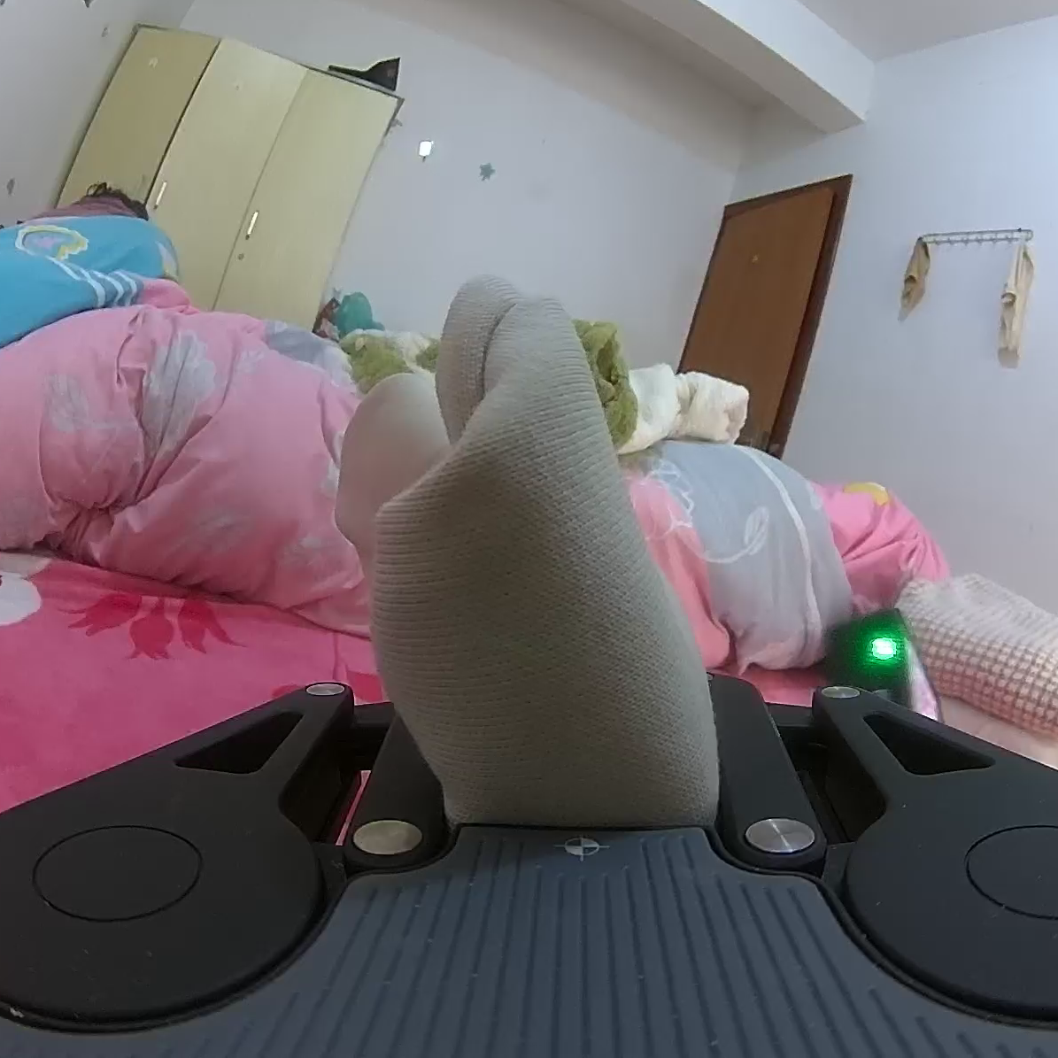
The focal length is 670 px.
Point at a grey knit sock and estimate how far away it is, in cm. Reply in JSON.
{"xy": [528, 544], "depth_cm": 6.1}
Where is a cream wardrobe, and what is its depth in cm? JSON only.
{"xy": [245, 182], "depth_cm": 177.3}
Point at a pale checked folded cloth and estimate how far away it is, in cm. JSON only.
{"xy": [1016, 650], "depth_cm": 56.2}
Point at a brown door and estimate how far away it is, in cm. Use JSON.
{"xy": [768, 306], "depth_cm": 251.8}
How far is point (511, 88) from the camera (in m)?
2.451
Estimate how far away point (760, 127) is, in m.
2.863
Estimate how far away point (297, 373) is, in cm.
54.3
